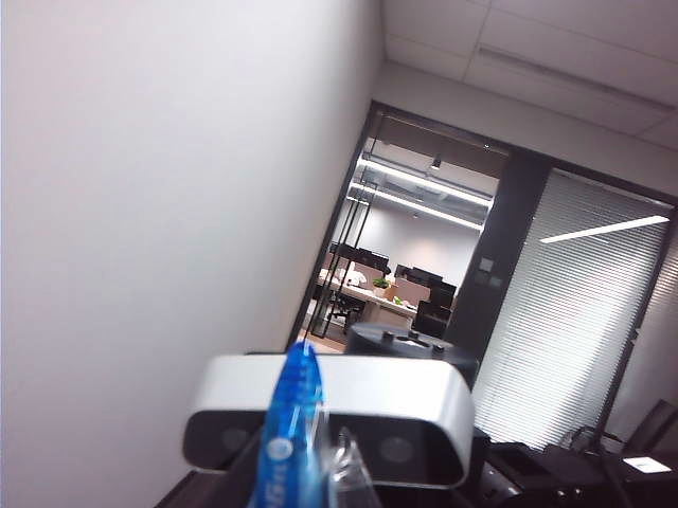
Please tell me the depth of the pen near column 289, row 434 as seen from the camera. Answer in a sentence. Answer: The pen near column 289, row 434 sits about 0.08 meters away.
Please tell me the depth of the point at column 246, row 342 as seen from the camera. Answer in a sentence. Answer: The point at column 246, row 342 sits about 2.10 meters away.
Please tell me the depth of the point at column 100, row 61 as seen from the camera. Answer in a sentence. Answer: The point at column 100, row 61 sits about 0.80 meters away.
